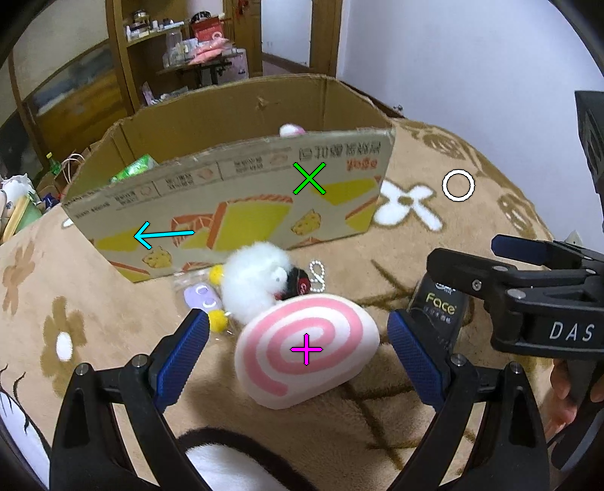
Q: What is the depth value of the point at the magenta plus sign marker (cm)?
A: 10.6 cm.
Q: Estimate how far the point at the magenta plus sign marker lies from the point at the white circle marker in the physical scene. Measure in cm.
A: 29.8 cm.
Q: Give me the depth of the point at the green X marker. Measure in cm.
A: 14.4 cm.
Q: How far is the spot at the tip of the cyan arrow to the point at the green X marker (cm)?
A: 12.9 cm.
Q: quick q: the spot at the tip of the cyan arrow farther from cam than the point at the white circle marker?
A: Nope.
